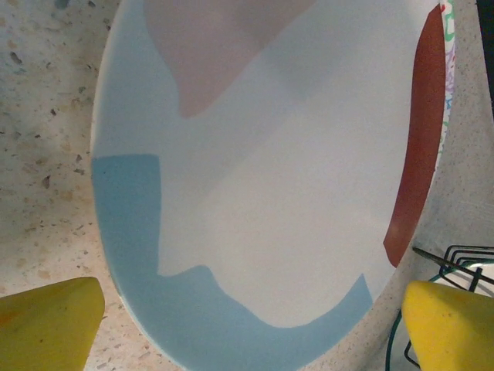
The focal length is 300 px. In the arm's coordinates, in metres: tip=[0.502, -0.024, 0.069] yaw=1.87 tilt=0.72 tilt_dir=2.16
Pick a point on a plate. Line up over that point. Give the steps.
Plate: at (269, 154)
Spot straight below the gripper: (191, 249)
Gap right in the image ≈ 0.047 m
Gap up in the image ≈ 0.033 m
Image right, in the arm's axes = (cos(yaw), sin(yaw)) = (cos(1.87), sin(1.87)) = (-0.295, 0.956)
Image up, in the arm's axes = (-sin(yaw), cos(yaw)) = (-0.956, -0.295)
Move = gap right × image right + gap up × image up = 0.047 × (-0.295, 0.956) + 0.033 × (-0.956, -0.295) = (-0.045, 0.035) m
Goal = tip + move = (0.502, -0.024) + (-0.045, 0.035) = (0.457, 0.011) m
Length of the move = √((-0.045)² + 0.035²) = 0.057 m
Lined up already (within 0.02 m)? 0.057 ≥ 0.02, so no
